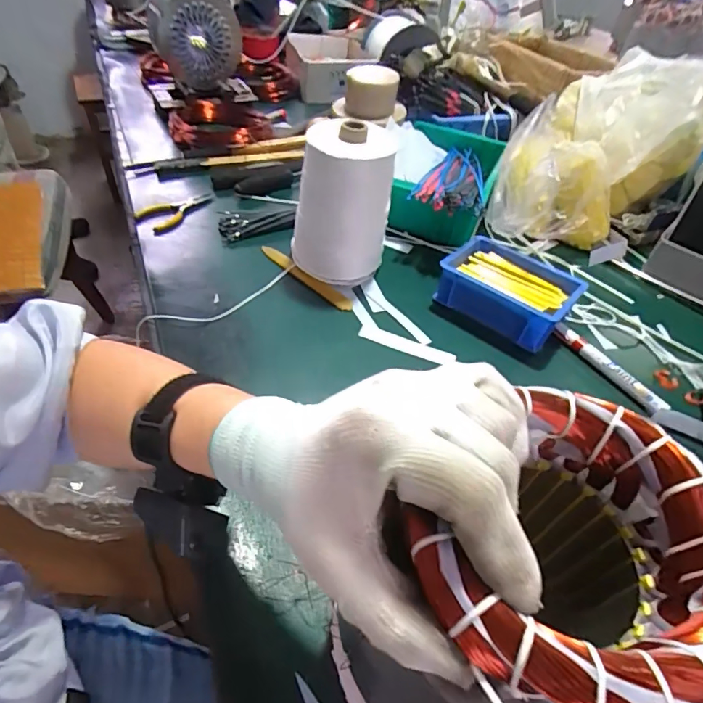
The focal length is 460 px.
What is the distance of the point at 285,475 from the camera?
0.633ft

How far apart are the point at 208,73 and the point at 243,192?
0.358 m

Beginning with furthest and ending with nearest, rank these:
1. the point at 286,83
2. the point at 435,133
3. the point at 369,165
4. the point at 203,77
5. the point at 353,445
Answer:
the point at 286,83
the point at 203,77
the point at 435,133
the point at 369,165
the point at 353,445

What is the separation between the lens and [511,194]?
0.639 meters

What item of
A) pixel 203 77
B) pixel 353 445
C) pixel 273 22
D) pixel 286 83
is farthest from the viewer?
pixel 273 22

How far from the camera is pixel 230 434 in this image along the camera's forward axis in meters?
0.229

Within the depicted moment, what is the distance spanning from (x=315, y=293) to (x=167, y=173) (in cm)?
38.6

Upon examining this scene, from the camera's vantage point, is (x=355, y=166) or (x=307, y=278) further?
(x=307, y=278)

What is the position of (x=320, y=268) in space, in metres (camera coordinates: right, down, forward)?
(-0.046, -0.107, 0.617)

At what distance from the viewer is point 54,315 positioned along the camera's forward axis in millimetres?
295

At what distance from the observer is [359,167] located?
523 mm

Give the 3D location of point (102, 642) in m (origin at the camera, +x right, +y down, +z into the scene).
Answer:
(-0.248, 0.289, 0.415)

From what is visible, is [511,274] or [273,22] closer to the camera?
[511,274]

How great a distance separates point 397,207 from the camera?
63.1 centimetres

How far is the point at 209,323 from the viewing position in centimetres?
52.2

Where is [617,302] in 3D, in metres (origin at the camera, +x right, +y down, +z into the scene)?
(0.337, -0.060, 0.624)

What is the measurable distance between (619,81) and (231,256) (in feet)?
1.886

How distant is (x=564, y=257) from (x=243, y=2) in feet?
3.751

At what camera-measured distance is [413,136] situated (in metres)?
0.767

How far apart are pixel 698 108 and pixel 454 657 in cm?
73.0

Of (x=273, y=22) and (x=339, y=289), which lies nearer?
(x=339, y=289)

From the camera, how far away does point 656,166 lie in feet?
2.238

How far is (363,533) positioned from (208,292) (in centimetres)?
46.2
